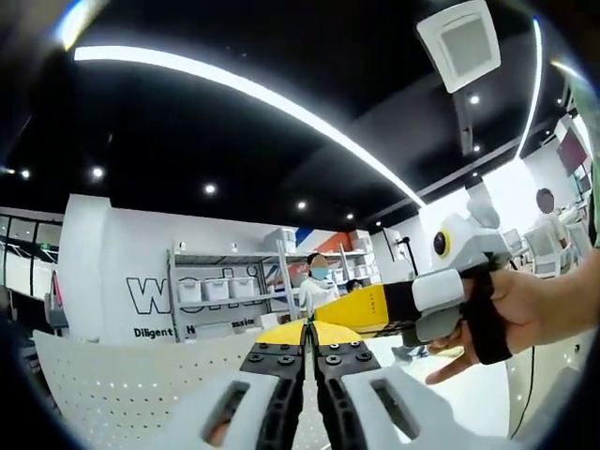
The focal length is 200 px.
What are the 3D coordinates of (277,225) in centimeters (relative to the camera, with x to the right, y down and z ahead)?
(-52.0, -8.2, 383.1)

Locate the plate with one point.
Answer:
(122, 374)

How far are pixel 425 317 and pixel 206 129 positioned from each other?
244.6 centimetres

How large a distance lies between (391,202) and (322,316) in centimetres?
522.6

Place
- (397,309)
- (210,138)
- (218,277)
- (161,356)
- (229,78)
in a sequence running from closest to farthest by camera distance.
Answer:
1. (397,309)
2. (161,356)
3. (229,78)
4. (210,138)
5. (218,277)

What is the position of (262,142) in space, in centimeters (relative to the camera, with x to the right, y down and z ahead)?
(-54.1, -109.8, 230.5)

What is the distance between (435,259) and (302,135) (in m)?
2.497

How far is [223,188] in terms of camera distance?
2884 millimetres

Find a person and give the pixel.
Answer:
(317, 286)

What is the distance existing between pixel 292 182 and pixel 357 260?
2698 mm

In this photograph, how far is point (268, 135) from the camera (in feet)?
7.263

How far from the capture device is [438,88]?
5.432 feet

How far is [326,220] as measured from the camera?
4.642 meters

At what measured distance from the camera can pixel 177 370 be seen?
0.190 metres

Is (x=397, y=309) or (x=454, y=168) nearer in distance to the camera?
(x=397, y=309)

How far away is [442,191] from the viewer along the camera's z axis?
4.602 m

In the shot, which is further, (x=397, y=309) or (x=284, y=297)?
(x=284, y=297)

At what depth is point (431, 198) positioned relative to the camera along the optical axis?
4.891 m

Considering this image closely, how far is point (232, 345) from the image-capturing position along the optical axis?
10.61 inches
